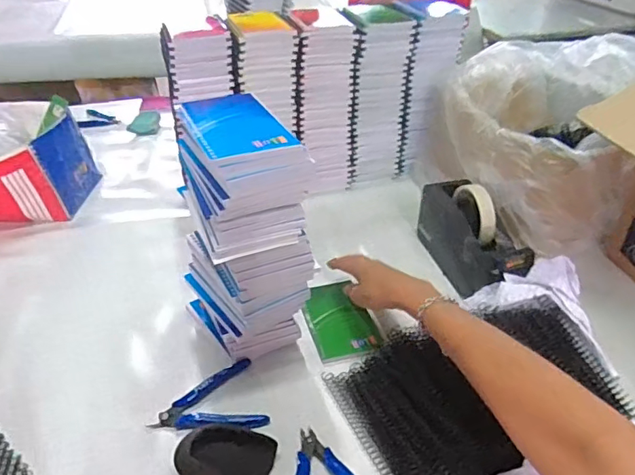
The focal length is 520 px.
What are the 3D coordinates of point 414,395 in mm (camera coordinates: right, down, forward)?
(96, 156, 509)

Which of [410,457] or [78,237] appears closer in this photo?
[410,457]

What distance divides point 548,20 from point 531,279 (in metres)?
2.254

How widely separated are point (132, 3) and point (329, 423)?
1.964 meters

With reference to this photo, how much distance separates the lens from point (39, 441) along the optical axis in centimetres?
50.5

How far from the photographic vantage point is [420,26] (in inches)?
31.16

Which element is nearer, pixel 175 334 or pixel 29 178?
pixel 175 334

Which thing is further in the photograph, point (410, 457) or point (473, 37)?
point (473, 37)

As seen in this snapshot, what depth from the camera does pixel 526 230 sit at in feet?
2.395

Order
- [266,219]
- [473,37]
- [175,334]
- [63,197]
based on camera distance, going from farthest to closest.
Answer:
[473,37]
[63,197]
[175,334]
[266,219]

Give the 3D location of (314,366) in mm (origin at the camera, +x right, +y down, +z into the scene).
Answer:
(-3, 148, 593)

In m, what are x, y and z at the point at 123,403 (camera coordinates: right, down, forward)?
(-0.207, 0.177, 0.551)

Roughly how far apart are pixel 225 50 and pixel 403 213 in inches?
14.86

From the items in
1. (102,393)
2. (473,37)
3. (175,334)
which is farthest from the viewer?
(473,37)

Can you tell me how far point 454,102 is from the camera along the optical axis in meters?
0.774

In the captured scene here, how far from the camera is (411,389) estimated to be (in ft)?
1.687

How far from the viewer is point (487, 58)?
784 millimetres

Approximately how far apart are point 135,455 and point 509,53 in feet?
2.465

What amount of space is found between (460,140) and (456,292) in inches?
8.89

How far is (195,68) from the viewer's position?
721mm

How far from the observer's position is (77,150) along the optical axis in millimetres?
843

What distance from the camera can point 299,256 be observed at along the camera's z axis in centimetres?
51.2

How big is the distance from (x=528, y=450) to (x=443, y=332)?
120 mm
